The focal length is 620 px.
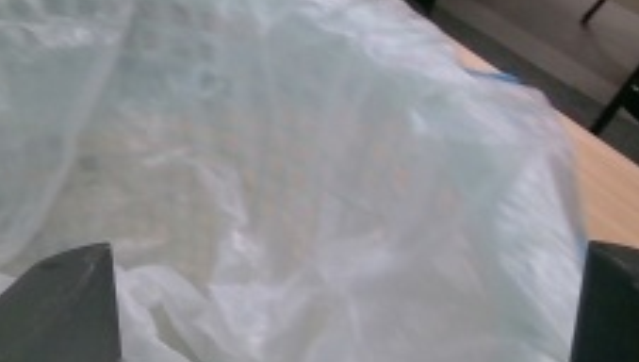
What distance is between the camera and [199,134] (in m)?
0.254

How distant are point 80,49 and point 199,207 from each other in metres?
0.077

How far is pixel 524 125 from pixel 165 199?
154 millimetres

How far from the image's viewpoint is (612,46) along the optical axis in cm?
196.2

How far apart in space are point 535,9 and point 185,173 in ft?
6.676

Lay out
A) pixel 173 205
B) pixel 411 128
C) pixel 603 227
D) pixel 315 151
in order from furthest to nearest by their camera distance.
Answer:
pixel 603 227, pixel 173 205, pixel 315 151, pixel 411 128

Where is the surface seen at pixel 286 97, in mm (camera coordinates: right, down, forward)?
(-12, -30, 231)

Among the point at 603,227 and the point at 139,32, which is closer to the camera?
the point at 139,32

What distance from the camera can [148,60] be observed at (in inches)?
9.71

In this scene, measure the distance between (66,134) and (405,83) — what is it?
138mm

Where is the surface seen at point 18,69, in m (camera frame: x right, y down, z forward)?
(-0.114, -0.042, 0.232)

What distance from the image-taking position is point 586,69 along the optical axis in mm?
1874

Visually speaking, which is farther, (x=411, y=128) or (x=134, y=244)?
(x=134, y=244)

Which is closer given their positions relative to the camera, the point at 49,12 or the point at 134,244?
the point at 49,12

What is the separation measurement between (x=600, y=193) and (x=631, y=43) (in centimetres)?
168.3

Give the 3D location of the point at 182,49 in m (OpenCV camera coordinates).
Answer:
(-0.054, -0.051, 0.244)

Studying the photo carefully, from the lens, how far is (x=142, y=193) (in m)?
0.260

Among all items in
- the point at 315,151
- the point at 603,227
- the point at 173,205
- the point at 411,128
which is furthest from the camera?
the point at 603,227

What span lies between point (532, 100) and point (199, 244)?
14.8 cm

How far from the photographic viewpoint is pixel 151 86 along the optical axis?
250mm

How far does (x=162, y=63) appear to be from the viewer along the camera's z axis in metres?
0.247

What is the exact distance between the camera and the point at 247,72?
0.237 m

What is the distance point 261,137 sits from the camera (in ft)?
0.804
